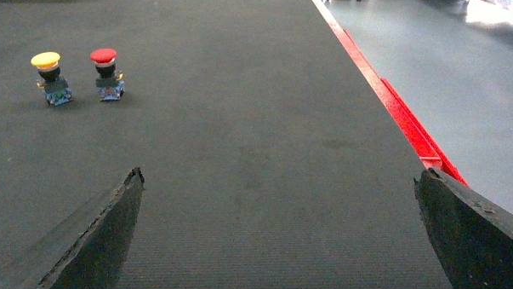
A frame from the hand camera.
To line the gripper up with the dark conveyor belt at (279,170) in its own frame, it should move 1.1 in right and 8.4 in down.
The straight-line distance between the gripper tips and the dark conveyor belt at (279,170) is 12.8 in.
